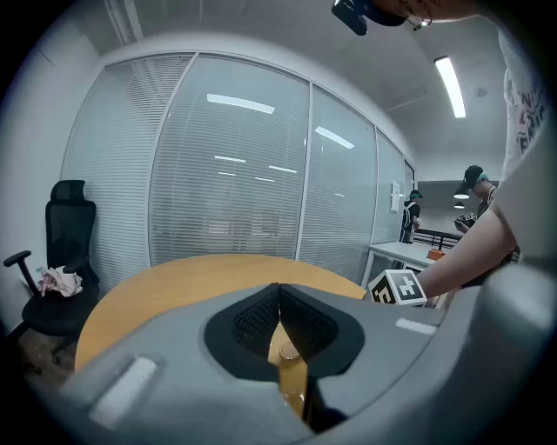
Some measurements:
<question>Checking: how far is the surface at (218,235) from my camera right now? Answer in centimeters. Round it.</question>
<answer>84 centimeters.</answer>
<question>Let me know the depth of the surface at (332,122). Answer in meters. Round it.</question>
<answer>1.10 meters.</answer>
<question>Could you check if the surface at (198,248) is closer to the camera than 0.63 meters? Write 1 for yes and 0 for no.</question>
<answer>0</answer>
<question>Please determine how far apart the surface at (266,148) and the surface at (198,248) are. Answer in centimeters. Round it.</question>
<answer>86 centimeters.</answer>
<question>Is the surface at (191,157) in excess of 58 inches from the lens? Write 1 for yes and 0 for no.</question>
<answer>0</answer>
